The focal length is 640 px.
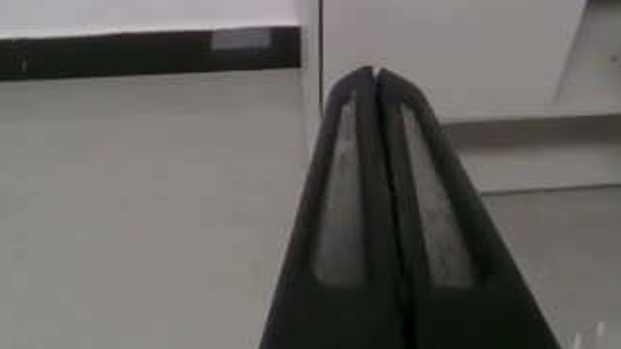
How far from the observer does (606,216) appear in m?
0.69

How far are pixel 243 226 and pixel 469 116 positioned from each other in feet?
0.84

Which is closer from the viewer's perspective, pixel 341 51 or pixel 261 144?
pixel 341 51

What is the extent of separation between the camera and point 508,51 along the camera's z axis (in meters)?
0.55

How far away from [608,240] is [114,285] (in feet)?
1.67

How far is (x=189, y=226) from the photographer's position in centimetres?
67.4

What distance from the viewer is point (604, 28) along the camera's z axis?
67.5 cm

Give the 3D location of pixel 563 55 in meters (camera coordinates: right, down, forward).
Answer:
(0.225, -0.106, 0.558)

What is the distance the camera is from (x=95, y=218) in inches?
26.78

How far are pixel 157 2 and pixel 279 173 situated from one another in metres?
0.25

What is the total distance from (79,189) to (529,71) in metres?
0.48

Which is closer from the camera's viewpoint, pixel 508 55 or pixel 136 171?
pixel 508 55

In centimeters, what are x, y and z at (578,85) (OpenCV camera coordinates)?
(26.8, -8.9, 62.6)

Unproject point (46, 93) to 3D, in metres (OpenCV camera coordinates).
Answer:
(-0.328, -0.101, 0.788)

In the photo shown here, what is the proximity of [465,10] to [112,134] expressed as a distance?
0.44m

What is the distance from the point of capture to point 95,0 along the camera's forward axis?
2.416ft

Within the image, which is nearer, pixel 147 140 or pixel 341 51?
pixel 341 51

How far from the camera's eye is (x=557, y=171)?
71.8 cm

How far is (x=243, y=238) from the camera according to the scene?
66.6cm

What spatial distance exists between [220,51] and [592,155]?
18.15 inches

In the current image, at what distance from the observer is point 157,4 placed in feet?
2.45
